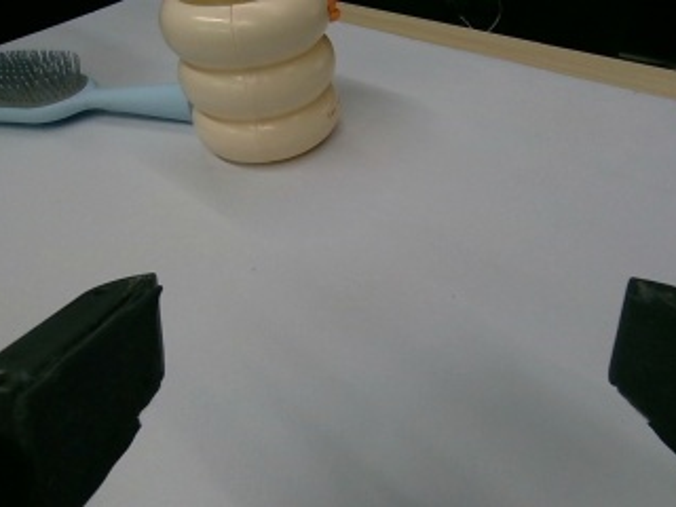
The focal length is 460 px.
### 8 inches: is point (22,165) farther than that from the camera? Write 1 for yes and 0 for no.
1

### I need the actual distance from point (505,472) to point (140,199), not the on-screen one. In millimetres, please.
259 millimetres

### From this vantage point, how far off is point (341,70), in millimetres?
400 millimetres

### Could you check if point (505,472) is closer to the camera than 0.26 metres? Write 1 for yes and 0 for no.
1

